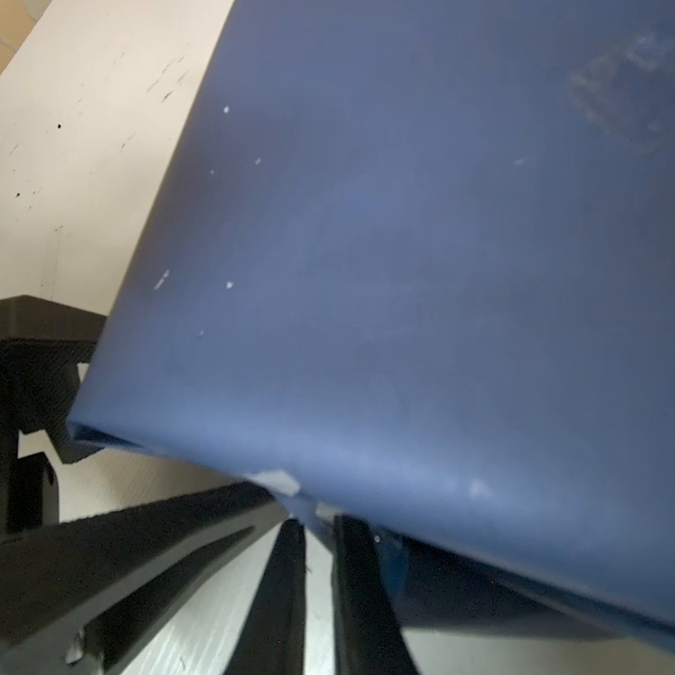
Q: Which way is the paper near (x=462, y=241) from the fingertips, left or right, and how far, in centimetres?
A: 2.5 to the right
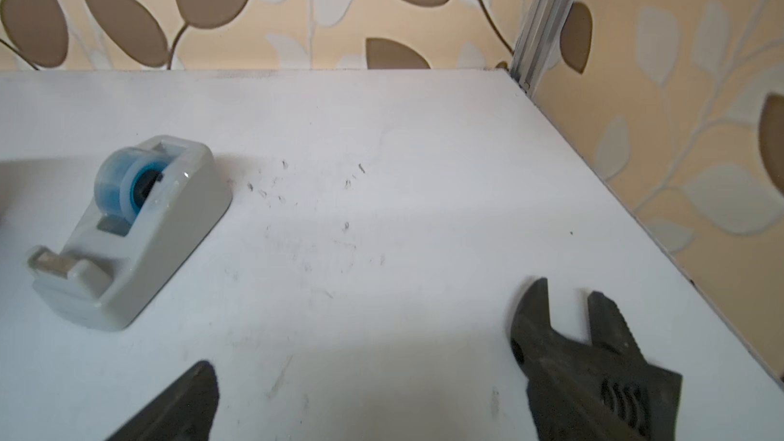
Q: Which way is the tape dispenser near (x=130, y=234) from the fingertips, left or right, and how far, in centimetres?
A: 14.4 to the left
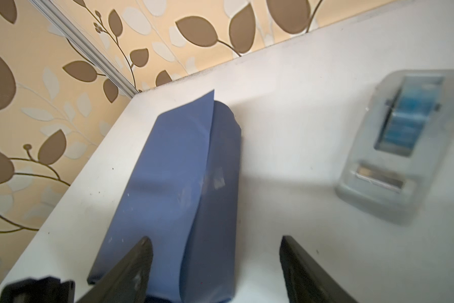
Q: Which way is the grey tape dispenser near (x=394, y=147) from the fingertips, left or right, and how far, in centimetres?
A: 14.3 to the right
